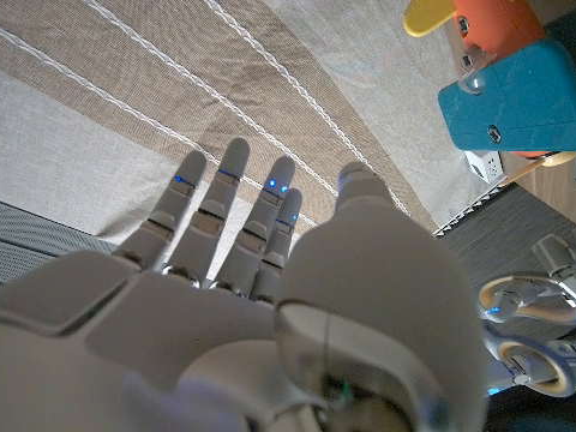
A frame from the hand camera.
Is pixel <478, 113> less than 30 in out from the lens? Yes.
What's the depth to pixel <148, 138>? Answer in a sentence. Pixel <148, 138> is at a depth of 515 mm.
